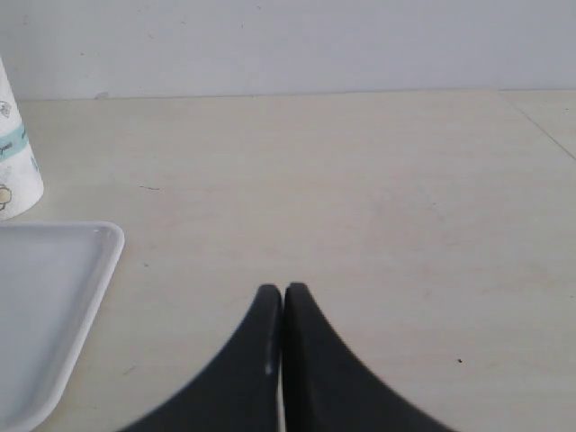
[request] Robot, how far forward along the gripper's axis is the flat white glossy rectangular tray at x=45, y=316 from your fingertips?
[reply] 0.171 metres forward.
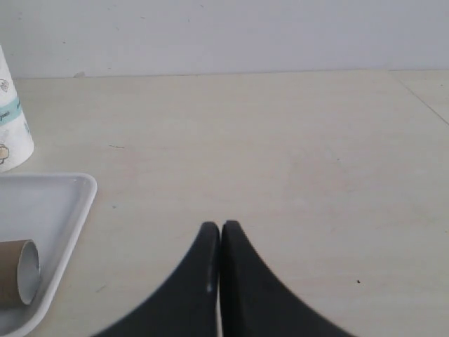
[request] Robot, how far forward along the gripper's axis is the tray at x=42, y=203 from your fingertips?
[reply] 0.225 metres forward.
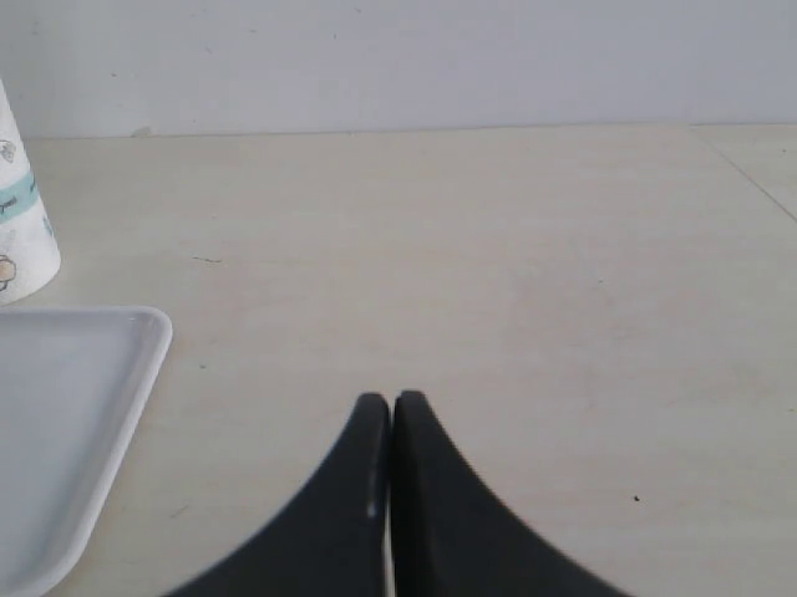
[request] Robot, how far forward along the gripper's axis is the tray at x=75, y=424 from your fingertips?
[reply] 0.179 metres forward.
